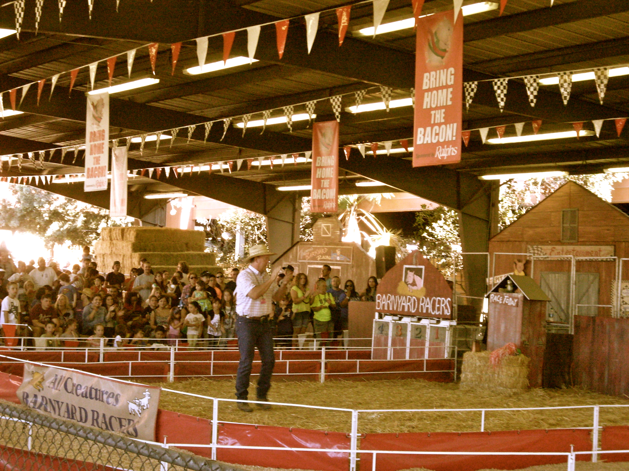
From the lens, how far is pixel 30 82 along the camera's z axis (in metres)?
11.0

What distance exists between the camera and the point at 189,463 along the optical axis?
2.30 m

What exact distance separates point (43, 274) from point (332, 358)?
21.0 ft

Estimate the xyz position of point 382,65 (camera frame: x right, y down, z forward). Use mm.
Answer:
(863, -2169, 9438)

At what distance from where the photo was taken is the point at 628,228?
15.0 m

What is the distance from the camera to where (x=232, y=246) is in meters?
32.2

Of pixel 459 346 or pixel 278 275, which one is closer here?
pixel 459 346

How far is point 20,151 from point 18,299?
6.19 metres

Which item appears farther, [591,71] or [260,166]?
[260,166]

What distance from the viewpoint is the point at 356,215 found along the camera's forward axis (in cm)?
2802

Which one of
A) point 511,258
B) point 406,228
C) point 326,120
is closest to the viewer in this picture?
point 326,120

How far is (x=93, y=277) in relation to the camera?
15.3 metres

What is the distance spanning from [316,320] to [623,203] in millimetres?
14649

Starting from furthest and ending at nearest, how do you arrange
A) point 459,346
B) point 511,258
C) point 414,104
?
point 511,258 > point 459,346 > point 414,104

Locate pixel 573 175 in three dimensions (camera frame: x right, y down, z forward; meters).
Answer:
(6.58, -1.52, 18.81)

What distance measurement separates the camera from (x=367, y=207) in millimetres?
28844

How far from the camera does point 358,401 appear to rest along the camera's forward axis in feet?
29.1

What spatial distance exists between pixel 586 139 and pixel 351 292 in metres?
5.63

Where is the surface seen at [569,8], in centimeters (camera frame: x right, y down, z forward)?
(275, -244, 797)

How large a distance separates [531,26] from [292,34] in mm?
2750

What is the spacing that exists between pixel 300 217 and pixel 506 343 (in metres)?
15.3

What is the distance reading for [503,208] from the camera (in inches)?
967

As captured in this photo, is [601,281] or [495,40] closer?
[495,40]
